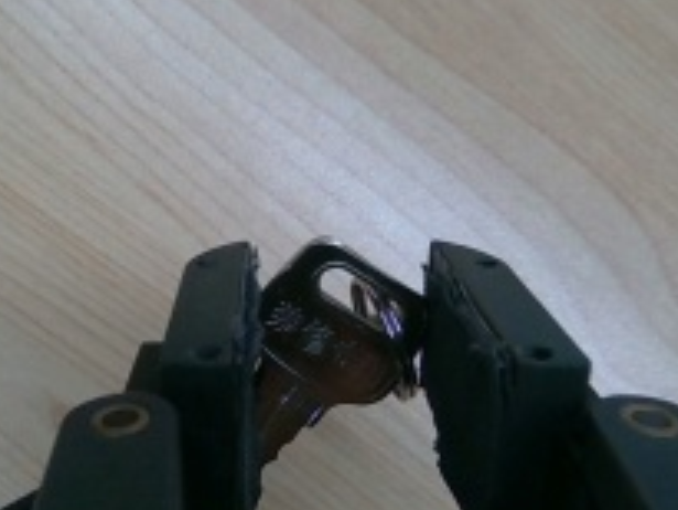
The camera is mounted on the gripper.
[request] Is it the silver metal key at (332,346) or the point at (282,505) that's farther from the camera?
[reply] point at (282,505)
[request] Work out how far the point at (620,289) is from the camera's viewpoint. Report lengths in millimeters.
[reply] 189
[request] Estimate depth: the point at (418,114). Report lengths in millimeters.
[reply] 192
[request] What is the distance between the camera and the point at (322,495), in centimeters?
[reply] 17.5
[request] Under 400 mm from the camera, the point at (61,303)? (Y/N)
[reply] Y.
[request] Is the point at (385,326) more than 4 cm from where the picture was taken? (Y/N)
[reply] Y.
